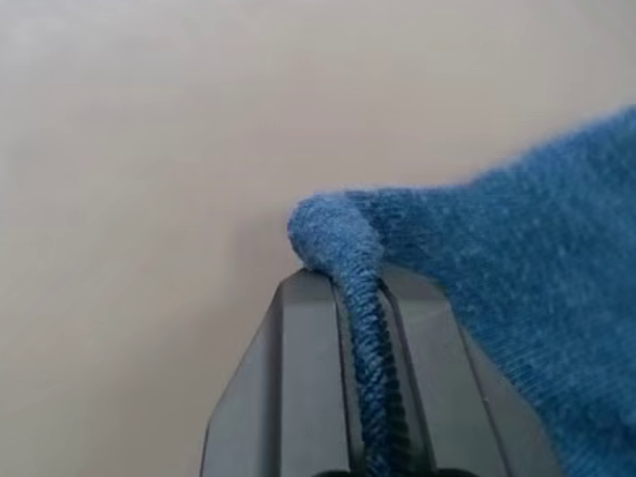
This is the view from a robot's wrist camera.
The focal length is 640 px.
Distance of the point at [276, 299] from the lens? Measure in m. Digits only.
0.082
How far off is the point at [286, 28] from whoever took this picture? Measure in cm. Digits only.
13.1
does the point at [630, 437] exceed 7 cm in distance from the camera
yes
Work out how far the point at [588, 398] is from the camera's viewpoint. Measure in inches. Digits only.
4.2
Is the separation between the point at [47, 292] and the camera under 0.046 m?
no
